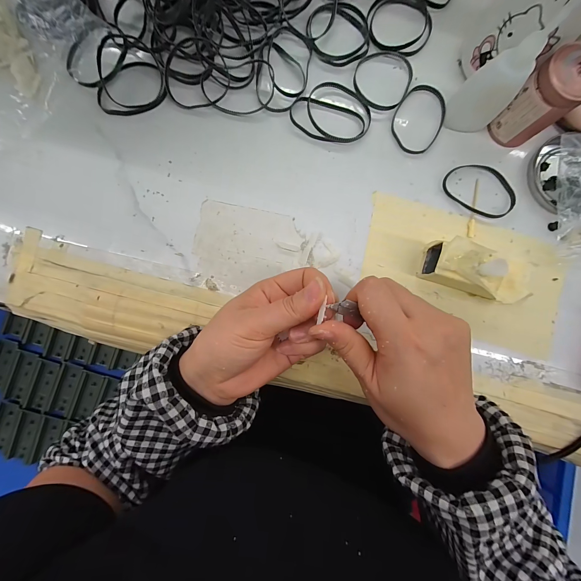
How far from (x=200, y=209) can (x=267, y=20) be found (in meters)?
0.190

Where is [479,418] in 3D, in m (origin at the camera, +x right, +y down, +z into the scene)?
(0.128, 0.087, 0.182)

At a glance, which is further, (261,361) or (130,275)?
(130,275)

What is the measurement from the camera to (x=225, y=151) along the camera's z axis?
26.3 centimetres

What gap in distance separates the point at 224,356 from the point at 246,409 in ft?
0.232

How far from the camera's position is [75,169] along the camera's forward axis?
25.9cm

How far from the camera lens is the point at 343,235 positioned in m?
0.261

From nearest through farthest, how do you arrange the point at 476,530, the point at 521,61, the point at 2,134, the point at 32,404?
the point at 476,530
the point at 521,61
the point at 2,134
the point at 32,404

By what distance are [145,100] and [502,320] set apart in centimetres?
40.8

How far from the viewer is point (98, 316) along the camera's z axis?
0.247 metres

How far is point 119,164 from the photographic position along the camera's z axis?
26.2 centimetres

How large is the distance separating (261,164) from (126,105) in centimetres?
14.3

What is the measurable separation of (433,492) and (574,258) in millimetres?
256

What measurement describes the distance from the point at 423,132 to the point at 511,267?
0.500ft

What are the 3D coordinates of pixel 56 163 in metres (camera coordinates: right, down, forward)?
(-0.224, -0.122, 0.259)

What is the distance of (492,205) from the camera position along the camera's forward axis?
0.266 meters

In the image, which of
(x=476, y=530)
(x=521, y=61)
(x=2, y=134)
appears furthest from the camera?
(x=2, y=134)

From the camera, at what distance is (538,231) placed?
0.261 metres

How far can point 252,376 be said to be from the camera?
19.8 centimetres

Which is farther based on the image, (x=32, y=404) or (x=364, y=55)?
(x=32, y=404)

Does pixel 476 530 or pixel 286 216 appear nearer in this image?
pixel 476 530

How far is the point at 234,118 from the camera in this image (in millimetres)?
264

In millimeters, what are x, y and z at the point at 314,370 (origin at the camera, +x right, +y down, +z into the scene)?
(23, 75, 253)
